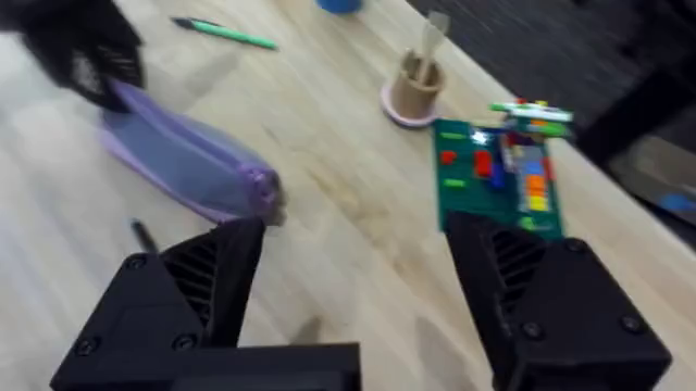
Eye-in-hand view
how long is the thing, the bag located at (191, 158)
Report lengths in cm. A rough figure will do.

22 centimeters

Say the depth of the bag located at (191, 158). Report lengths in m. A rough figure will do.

0.38 meters

